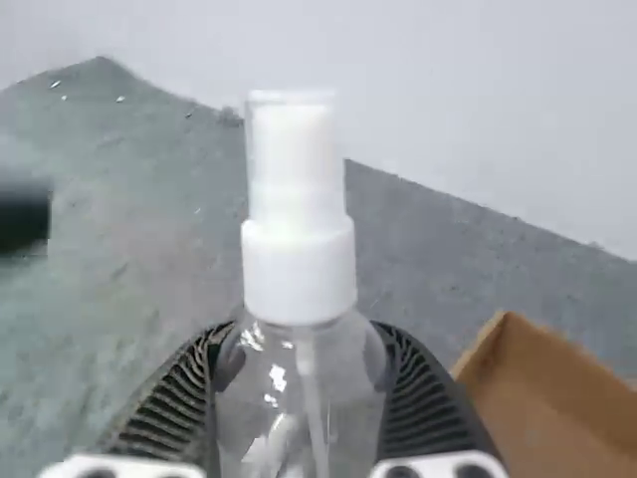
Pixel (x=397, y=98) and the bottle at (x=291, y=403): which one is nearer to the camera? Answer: The bottle at (x=291, y=403).
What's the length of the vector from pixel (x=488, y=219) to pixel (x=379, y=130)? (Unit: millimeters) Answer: 153 mm.
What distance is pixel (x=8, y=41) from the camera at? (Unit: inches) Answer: 32.0 in.
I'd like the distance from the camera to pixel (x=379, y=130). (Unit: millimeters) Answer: 506 mm.
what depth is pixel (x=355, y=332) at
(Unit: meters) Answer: 0.104 m.
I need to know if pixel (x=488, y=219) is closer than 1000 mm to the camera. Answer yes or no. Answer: Yes.
